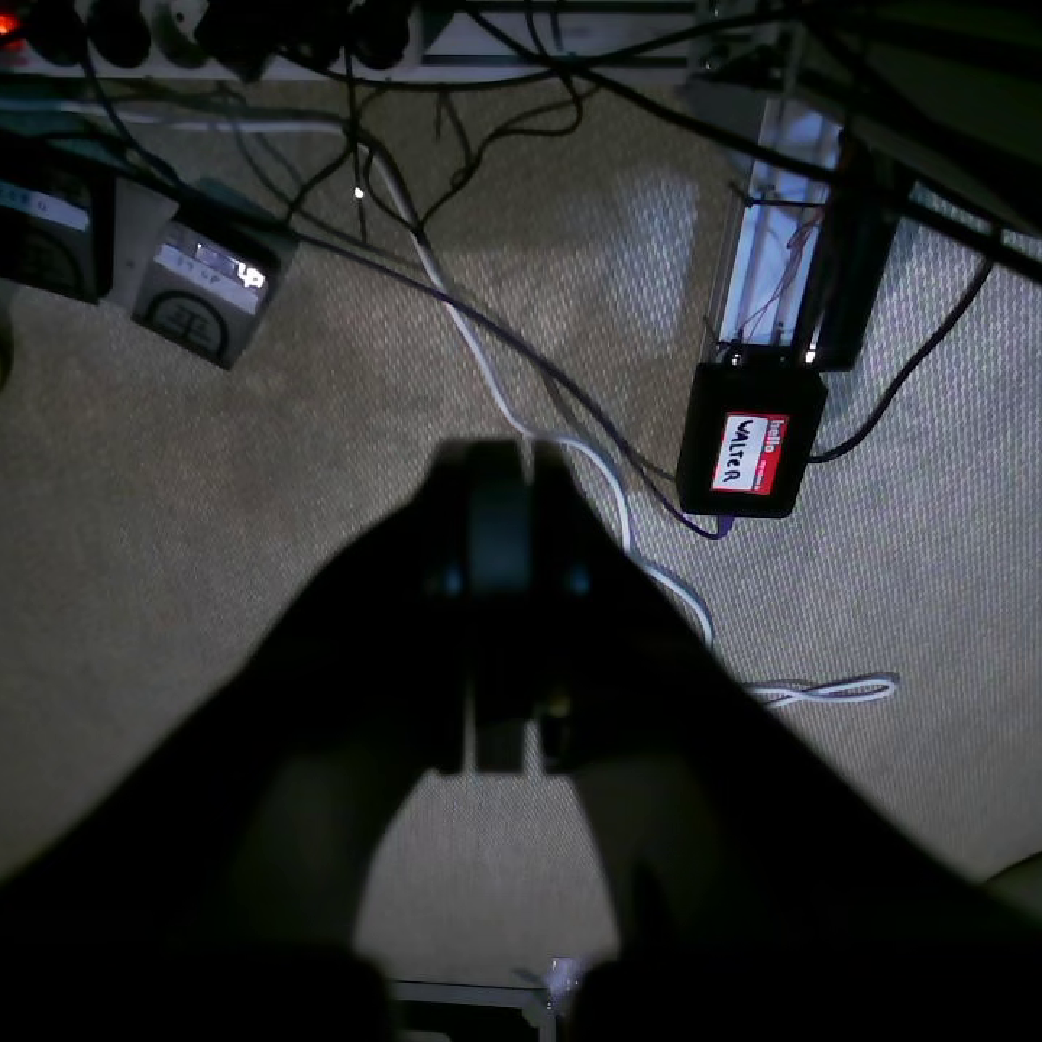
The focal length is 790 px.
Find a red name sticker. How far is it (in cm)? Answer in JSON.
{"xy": [751, 456], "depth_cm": 72.0}
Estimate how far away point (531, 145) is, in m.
0.62
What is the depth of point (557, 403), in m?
0.75
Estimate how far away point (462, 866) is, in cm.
107.5
